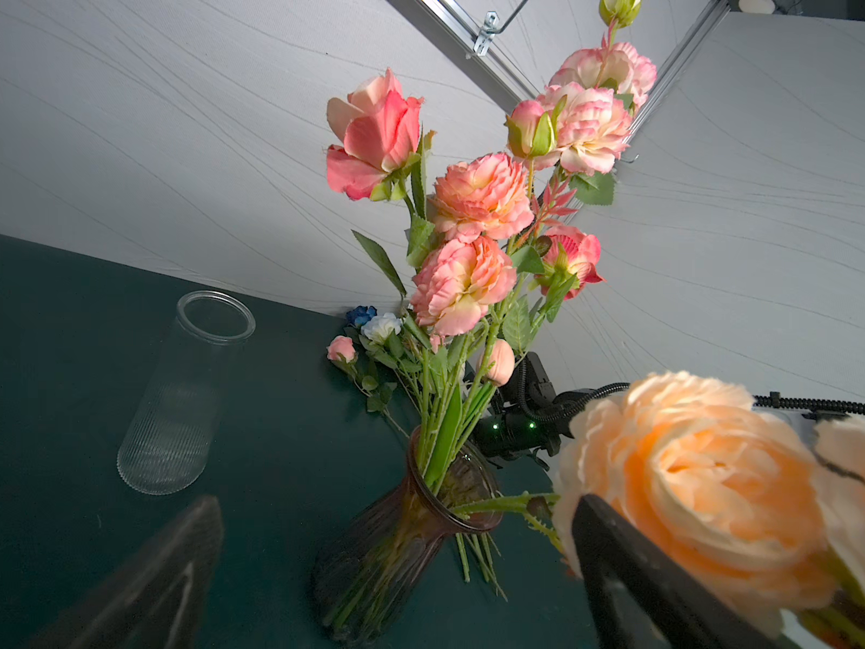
### Scanning the photo bottom row first and moving up, which gets encountered later, the pink bud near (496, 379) or the brown vase?
the pink bud

### If someone slid the pink bud farther out on the gripper's same side, would it move left or right as seen by the camera?
right

### Which of the pink bud or the brown vase would come nearer the other if slid rightward in the camera's view?
the brown vase

### If the gripper's shell got scuffed by the rose near (467, 276), which side, right or left in the camera's view, would the scuff least likely be on?
left

